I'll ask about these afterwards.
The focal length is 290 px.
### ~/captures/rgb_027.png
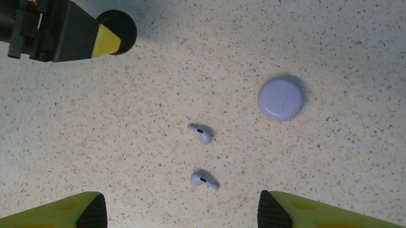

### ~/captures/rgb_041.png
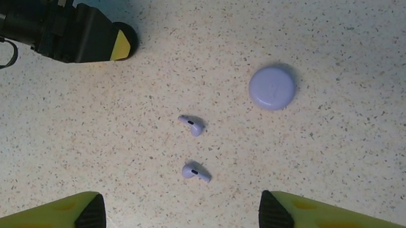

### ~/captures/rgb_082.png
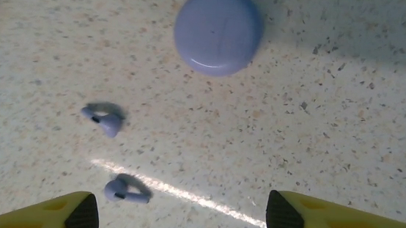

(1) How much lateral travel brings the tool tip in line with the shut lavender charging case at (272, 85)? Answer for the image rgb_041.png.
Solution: Right by 99 millimeters
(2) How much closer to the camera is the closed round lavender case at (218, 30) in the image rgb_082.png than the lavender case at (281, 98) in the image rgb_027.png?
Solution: 162 millimeters
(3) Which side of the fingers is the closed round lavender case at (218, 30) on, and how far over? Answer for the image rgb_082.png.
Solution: Right by 20 millimeters
